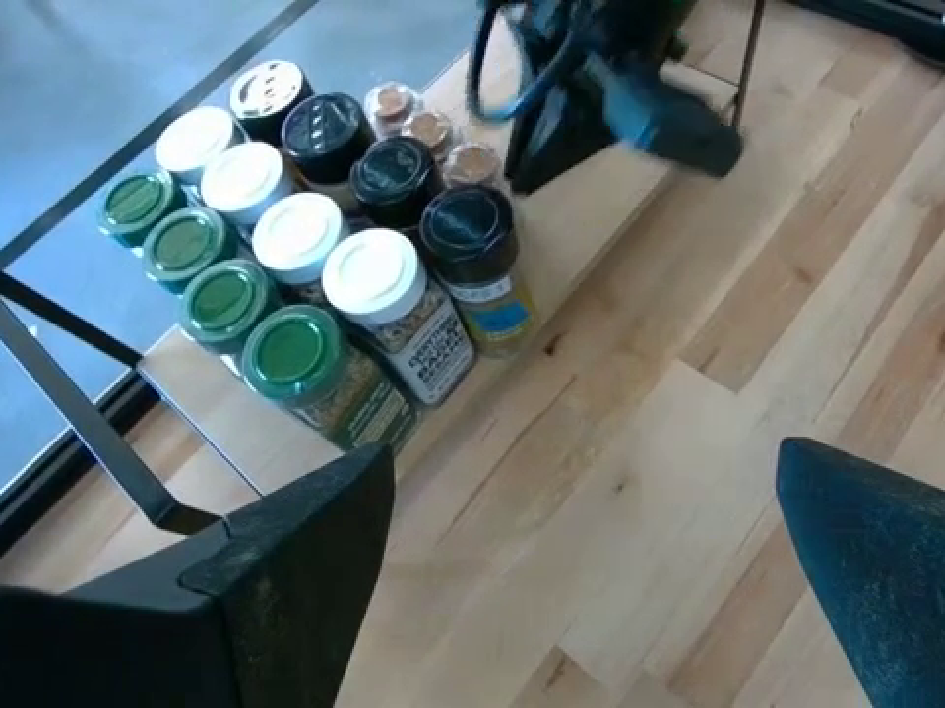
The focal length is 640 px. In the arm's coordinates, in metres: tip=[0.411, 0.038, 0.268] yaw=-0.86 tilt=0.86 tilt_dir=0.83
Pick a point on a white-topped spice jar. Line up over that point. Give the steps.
White-topped spice jar: pixel (300, 233)
Where the gripper would land: (608, 633)
Error right in the image ≈ -0.129 m
Error up in the image ≈ 0.157 m
Image right, in the arm's axes = (cos(yaw), sin(yaw)) = (cos(-0.86), sin(-0.86)) = (0.652, -0.758)
Image up, in the arm's axes = (-sin(yaw), cos(yaw)) = (0.758, 0.652)
Move = error right * image right + error up * image up = -0.129 * (0.652, -0.758) + 0.157 * (0.758, 0.652) = (0.035, 0.200) m
New position = tip + move = (0.411, 0.038) + (0.035, 0.200) = (0.446, 0.238) m
Length of the move = sqrt(0.035^2 + 0.200^2) = 0.203 m
Lined up before the move (within 0.02 m)? 0.203 >= 0.02, so no
